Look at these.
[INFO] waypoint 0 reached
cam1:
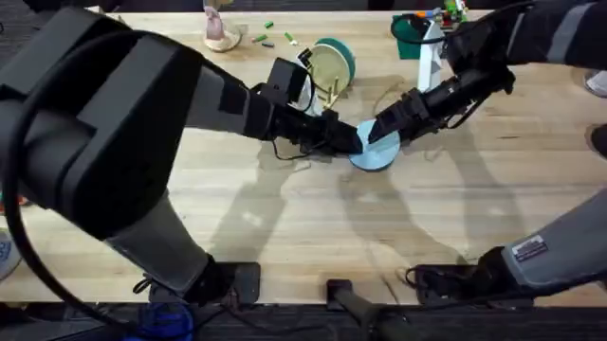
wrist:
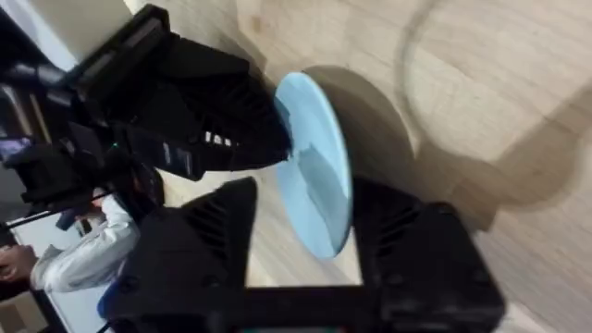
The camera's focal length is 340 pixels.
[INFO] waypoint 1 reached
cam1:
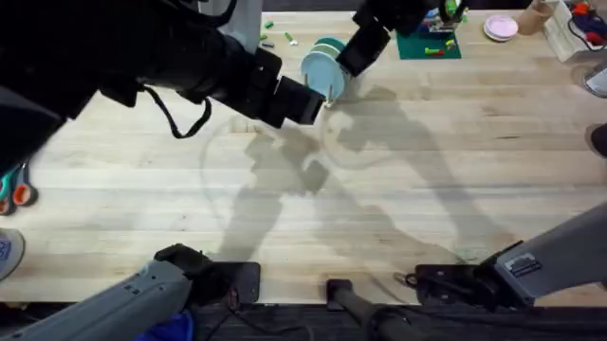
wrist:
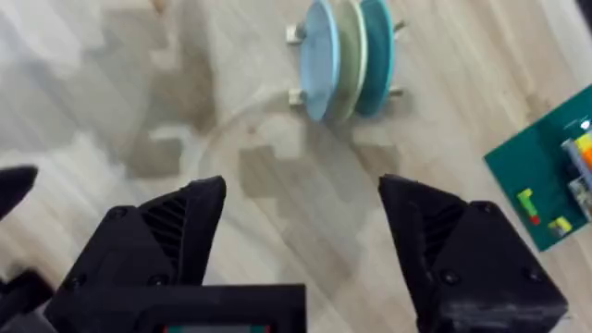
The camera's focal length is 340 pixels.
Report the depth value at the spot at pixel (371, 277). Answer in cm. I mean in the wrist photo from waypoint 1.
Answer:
Looks like 44.7 cm.
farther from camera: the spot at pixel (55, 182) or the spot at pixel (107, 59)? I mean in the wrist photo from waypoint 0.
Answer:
The spot at pixel (55, 182) lies farther out.
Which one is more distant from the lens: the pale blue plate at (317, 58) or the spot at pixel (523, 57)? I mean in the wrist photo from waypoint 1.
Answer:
The spot at pixel (523, 57) is the more distant one.
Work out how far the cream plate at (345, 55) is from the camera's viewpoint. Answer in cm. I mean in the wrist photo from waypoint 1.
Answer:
Approximately 29.5 cm.
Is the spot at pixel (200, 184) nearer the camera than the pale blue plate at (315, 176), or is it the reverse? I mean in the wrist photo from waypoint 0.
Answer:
Going with the pale blue plate at (315, 176).
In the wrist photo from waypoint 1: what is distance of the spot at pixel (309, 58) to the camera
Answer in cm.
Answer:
Around 34.6 cm.
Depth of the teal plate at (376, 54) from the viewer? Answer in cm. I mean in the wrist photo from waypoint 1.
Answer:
The teal plate at (376, 54) sits about 28.9 cm away.
